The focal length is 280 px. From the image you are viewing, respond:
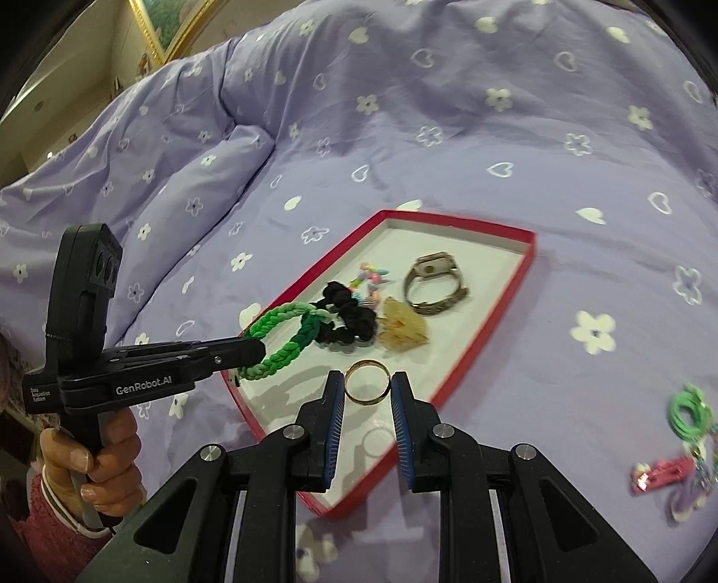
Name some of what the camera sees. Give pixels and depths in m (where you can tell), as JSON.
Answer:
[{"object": "gold ring", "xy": [367, 382]}, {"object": "black scrunchie", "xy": [355, 314], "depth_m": 0.250}, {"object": "watch", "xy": [433, 280], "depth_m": 0.268}, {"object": "pink clip", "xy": [660, 478]}, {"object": "red-rimmed tray", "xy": [467, 336]}, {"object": "green braided hair tie", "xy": [287, 334]}]

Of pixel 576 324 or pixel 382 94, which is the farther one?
pixel 382 94

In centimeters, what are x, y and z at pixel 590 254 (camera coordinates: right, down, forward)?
(22.0, -5.1, 19.9)

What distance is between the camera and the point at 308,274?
31.9cm

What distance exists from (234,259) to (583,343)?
50.4cm

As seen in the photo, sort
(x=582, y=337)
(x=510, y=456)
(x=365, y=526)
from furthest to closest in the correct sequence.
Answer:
(x=582, y=337)
(x=365, y=526)
(x=510, y=456)

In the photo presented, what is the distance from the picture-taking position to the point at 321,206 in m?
0.443

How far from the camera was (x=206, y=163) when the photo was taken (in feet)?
1.809

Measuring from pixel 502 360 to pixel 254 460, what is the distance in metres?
0.178

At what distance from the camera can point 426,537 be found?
11.9 cm

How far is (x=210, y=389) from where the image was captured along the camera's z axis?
0.269 meters

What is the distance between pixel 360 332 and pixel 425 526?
0.540 feet

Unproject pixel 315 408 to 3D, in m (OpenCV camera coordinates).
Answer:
(-0.018, 0.036, 0.093)

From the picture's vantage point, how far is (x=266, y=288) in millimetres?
357

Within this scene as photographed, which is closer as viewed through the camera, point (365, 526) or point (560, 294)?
point (365, 526)

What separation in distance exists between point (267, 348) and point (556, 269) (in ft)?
1.017

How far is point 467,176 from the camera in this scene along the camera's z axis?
33.6 cm

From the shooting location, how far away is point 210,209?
569 mm
